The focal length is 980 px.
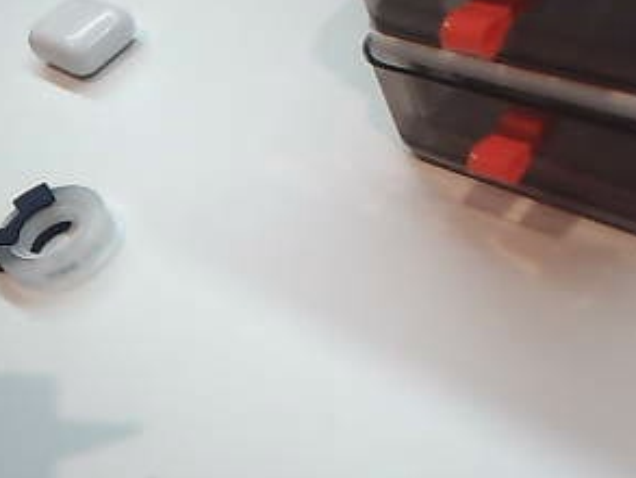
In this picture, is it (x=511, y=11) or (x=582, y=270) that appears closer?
(x=511, y=11)

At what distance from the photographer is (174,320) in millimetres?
364

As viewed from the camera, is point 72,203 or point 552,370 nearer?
point 552,370

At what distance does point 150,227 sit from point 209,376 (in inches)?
3.57

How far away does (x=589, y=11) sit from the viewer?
10.86 inches

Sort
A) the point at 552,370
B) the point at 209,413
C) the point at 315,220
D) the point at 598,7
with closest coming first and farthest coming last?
the point at 598,7 → the point at 552,370 → the point at 209,413 → the point at 315,220

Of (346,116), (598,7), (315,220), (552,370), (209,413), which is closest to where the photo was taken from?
(598,7)

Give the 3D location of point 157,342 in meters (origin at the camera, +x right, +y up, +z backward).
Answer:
(-0.059, -0.038, -0.359)

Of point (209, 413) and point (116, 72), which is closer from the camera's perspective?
point (209, 413)

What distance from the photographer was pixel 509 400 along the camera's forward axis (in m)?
0.296

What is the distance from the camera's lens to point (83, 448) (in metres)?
0.335

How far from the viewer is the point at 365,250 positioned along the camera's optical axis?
0.357m

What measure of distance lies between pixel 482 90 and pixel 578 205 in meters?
0.051

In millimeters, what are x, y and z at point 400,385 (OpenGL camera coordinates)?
(26, -46, -312)

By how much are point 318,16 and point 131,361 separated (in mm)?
205

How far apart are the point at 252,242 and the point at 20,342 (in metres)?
0.099

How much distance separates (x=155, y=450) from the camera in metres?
0.325

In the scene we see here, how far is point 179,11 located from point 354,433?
29.7 centimetres

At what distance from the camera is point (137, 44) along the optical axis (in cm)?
51.4

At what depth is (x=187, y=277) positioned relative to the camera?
0.378 meters

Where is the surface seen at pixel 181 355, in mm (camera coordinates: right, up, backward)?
(-49, -42, -351)

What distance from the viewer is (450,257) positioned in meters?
0.342

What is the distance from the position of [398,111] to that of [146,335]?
125 mm
